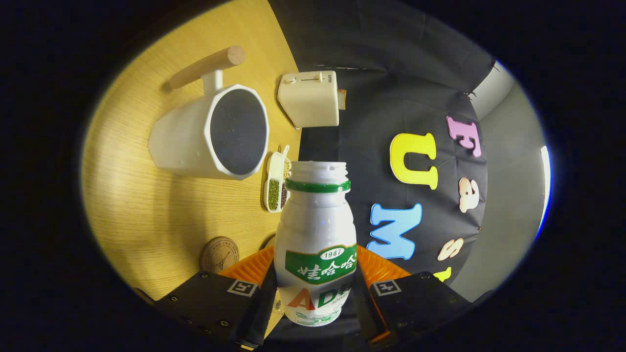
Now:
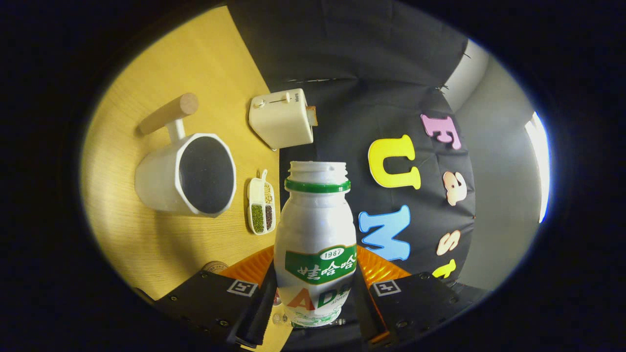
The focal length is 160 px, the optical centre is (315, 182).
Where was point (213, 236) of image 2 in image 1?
[225, 208]
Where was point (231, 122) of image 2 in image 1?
[260, 94]
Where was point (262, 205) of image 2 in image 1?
[279, 181]
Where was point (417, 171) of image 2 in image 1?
[436, 171]
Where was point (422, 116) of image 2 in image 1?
[448, 118]
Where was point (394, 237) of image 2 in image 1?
[402, 235]
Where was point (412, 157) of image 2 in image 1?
[432, 156]
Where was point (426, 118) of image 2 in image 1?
[451, 120]
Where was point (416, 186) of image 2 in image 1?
[433, 186]
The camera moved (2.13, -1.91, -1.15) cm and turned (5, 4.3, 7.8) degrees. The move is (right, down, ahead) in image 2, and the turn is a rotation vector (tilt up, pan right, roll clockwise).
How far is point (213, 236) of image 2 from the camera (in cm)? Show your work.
Match in image 1: (225, 208)
Lens distortion: too large to triangulate
Estimated depth ≈ 21.0 cm
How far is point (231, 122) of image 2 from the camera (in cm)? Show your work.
Match in image 1: (260, 94)
Lens distortion: too large to triangulate
Estimated depth ≈ 30.4 cm
